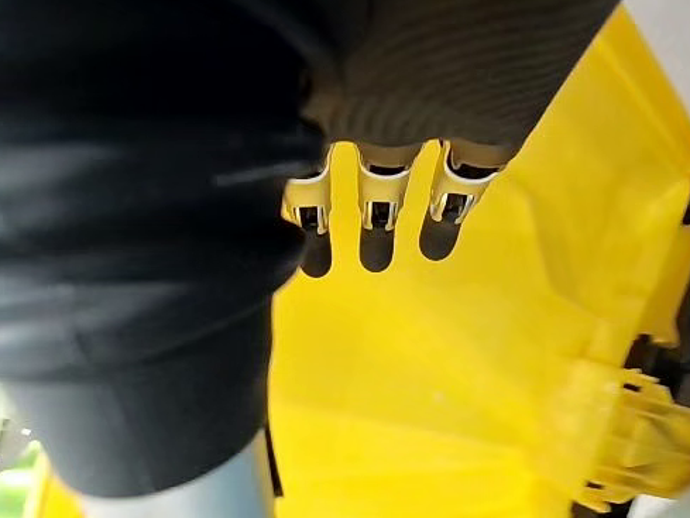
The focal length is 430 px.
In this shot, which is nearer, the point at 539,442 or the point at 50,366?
the point at 50,366

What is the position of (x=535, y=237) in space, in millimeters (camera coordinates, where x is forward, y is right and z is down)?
(270, 120, -13)

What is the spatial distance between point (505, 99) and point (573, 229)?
23.7cm

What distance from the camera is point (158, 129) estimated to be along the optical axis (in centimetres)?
4.3

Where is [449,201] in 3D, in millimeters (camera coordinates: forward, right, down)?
(143, 35, -19)

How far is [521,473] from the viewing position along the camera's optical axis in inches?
10.91

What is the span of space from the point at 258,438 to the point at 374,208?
0.097 metres

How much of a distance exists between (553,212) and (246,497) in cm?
26.4

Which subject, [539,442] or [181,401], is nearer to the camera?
[181,401]

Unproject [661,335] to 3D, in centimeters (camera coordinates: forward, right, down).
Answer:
(26.2, 19.8, 4.8)

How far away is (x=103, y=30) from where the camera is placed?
0.037 metres

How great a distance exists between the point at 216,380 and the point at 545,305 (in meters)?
0.258

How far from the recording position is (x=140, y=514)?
5.8 cm

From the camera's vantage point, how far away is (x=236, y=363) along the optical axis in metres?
0.060

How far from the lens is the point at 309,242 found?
0.492 ft

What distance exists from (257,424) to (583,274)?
0.273 meters

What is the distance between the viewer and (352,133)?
0.079 m

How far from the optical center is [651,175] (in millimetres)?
283

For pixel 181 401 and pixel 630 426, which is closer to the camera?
pixel 181 401

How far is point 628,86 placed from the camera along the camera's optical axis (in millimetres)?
247
